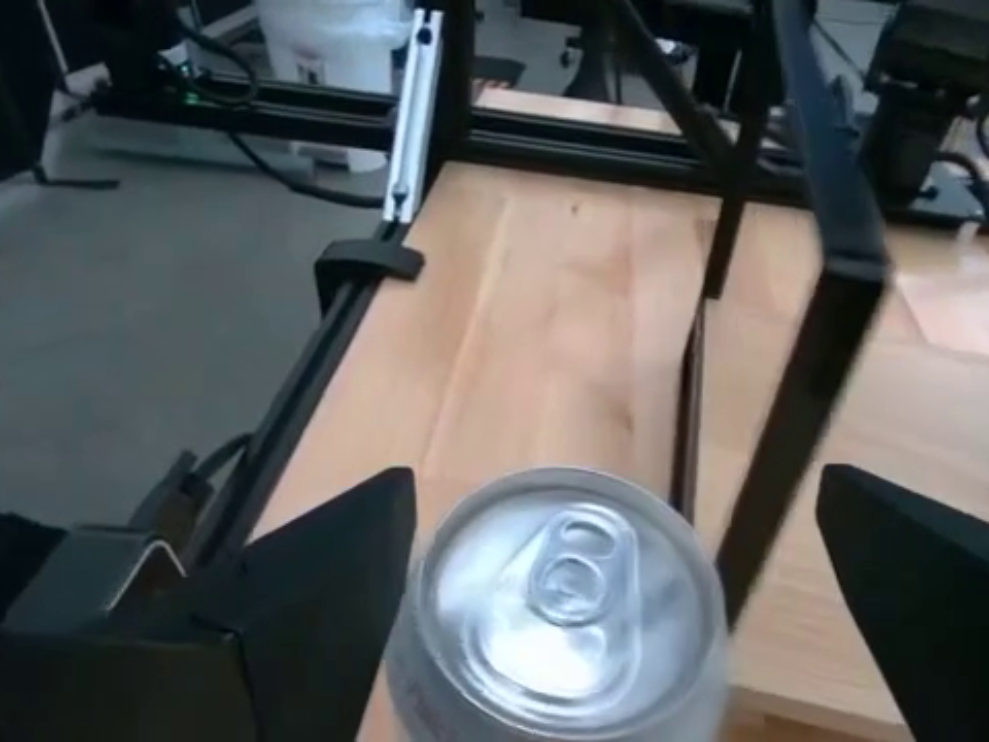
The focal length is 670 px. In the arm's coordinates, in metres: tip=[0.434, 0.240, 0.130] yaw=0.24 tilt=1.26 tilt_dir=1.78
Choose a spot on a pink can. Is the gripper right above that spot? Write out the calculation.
Pink can: at (557, 619)
Spot straight below the gripper: (608, 563)
Gap right in the image ≈ -0.009 m
Gap up in the image ≈ -0.012 m
Image right, in the arm's axes = (cos(yaw), sin(yaw)) = (cos(0.24), sin(0.24)) = (0.971, 0.238)
Image up, in the arm's axes = (-sin(yaw), cos(yaw)) = (-0.238, 0.971)
Move = gap right * image right + gap up * image up = -0.009 * (0.971, 0.238) + (-0.012) * (-0.238, 0.971) = (-0.006, -0.014) m
Goal = tip + move = (0.434, 0.240) + (-0.006, -0.014) = (0.428, 0.226) m
Length of the move = sqrt((-0.006)^2 + (-0.014)^2) = 0.015 m
Lined up (within 0.02 m)? 0.015 < 0.02, so yes
